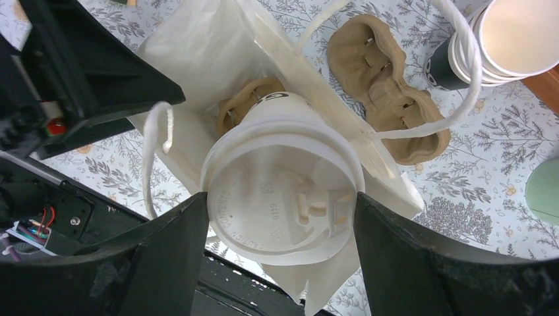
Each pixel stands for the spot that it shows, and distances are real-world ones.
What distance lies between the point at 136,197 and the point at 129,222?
0.147 feet

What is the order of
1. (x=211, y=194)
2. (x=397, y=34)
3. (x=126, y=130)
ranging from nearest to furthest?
(x=211, y=194) → (x=126, y=130) → (x=397, y=34)

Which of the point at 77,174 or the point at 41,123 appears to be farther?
the point at 77,174

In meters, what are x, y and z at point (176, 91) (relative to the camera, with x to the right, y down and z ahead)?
(-0.079, -0.052, 0.214)

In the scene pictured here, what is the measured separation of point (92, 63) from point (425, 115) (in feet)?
1.130

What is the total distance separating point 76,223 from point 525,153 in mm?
732

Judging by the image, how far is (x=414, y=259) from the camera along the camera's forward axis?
0.253ft

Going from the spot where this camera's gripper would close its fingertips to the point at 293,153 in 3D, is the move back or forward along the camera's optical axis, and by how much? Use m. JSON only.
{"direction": "back", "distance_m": 0.021}

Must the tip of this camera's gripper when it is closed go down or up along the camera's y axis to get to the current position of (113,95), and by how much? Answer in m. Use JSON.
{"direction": "up", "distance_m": 0.059}

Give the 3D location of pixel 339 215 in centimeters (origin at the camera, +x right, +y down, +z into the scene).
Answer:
(2.8, 2.7, 14.0)

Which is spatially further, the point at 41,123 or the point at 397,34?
the point at 397,34

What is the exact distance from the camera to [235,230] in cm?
14.1

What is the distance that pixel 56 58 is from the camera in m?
0.143

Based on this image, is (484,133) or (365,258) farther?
(484,133)

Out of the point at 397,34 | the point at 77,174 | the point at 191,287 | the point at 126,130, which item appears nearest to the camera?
the point at 191,287

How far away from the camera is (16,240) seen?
1.629ft

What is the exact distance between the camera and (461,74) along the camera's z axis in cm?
33.1

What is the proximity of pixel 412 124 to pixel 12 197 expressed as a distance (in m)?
0.607

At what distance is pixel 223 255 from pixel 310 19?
405 mm

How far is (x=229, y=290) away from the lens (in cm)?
47.7

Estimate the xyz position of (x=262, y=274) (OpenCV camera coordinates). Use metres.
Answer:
(-0.033, 0.188, 0.473)

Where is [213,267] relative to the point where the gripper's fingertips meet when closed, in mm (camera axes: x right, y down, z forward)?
(-115, 160, 327)

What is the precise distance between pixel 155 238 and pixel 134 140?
17.35 inches

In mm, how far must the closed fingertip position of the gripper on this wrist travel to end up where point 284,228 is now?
17

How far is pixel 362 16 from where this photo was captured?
360 millimetres

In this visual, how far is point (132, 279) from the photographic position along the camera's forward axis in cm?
7.1

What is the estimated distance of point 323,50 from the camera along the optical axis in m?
0.443
